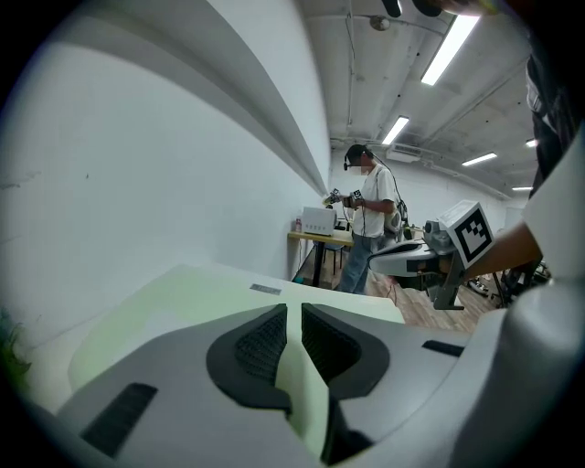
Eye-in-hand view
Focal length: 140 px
- Which would the camera see as farther away: the spot at pixel x=397, y=144 or the spot at pixel x=307, y=120?
A. the spot at pixel x=307, y=120
B. the spot at pixel x=397, y=144
- B. the spot at pixel x=397, y=144
- Give me the depth of the spot at pixel x=275, y=235.
A. 54.1 cm
B. 104.4 cm
- B. 104.4 cm
- Camera-to-spot at pixel x=292, y=183 range?
A. 128.3 cm
B. 76.2 cm
C. 45.3 cm
- A. 128.3 cm
- Which is at a greater distance from the camera, the spot at pixel x=320, y=196 or the spot at pixel x=403, y=270?
A. the spot at pixel x=403, y=270
B. the spot at pixel x=320, y=196
- B. the spot at pixel x=320, y=196
- camera to the spot at pixel x=370, y=182 distance pls
A. 145.6 cm
B. 209.8 cm
C. 302.2 cm
D. 101.1 cm
- D. 101.1 cm
